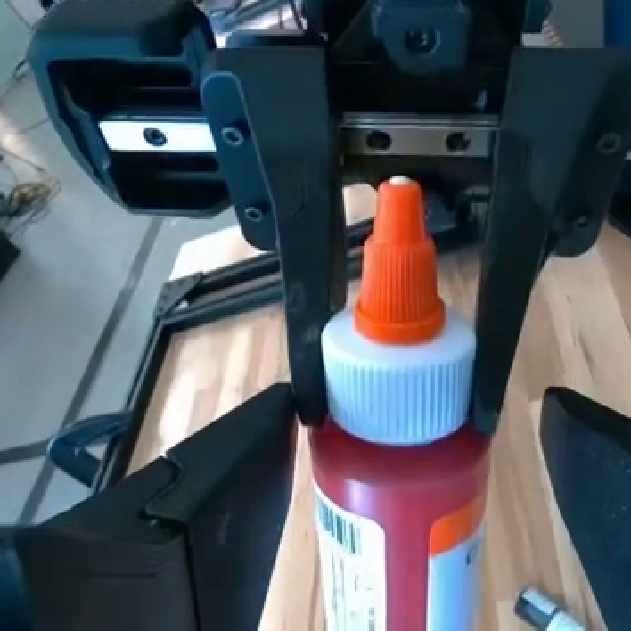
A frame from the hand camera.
> For pointing straight at the cap at 400,344, is the needed shift up or down in the camera frame?
(A) up
(B) down
(A) up
> How far is the fingertip position from the red bottle?
(A) 9.3 cm
(B) 3.5 cm
(C) 2.2 cm
(D) 5.7 cm
(C) 2.2 cm
> Relative to my fingertips, how far to the side is the cap at 400,344 (cm)?
0.7 cm to the left
